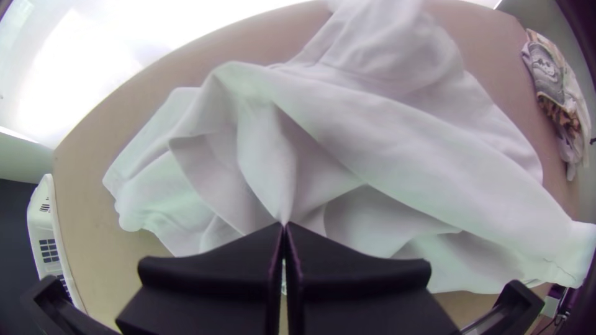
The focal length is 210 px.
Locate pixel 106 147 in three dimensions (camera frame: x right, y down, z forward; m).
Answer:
(-0.248, -0.033, 0.224)

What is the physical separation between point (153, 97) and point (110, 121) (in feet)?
0.301

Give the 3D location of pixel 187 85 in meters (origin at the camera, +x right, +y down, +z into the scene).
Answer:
(-0.110, -0.099, 0.215)

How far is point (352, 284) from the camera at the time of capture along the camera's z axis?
35 millimetres

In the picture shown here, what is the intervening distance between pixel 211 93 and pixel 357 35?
136 millimetres

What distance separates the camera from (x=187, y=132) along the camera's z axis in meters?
0.144

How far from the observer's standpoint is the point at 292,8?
0.703 feet

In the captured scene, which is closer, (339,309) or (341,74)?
(339,309)

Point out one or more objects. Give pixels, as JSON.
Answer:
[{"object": "shirt", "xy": [267, 148]}]

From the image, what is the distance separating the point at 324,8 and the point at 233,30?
118 millimetres

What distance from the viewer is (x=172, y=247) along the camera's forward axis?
0.601ft

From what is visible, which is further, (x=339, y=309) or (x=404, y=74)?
(x=404, y=74)

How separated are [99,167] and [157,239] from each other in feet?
0.498

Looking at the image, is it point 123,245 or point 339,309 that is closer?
point 339,309

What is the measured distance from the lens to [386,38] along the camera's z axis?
14.4 cm

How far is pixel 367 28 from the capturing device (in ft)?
0.493

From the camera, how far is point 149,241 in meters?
0.199

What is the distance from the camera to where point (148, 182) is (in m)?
0.161
